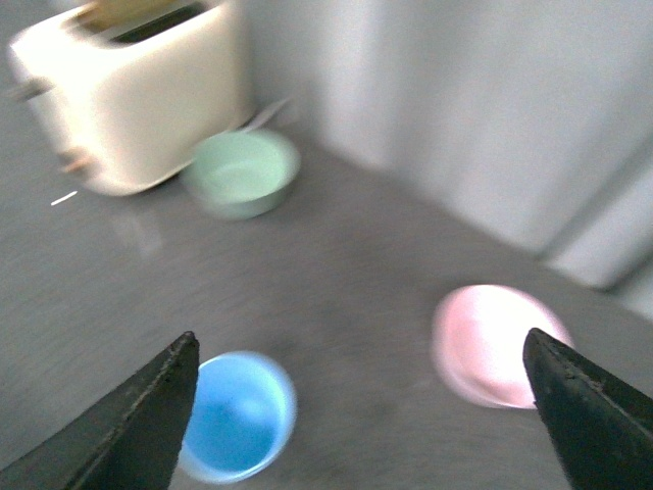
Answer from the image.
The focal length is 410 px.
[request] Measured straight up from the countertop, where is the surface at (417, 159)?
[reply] It's 2.8in up.
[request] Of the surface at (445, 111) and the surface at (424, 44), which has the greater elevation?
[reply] The surface at (424, 44) is higher.
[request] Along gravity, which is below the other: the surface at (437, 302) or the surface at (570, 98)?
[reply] It's the surface at (437, 302).
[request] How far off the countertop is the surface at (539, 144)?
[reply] It's 6.2in up.
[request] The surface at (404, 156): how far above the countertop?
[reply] Its height is 2.6in.
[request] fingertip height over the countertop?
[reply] The drop is 11.2in.
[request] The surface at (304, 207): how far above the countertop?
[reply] Its height is 0.0in.
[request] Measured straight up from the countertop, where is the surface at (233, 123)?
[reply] It's 0.9in up.
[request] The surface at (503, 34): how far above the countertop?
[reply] Its height is 9.5in.
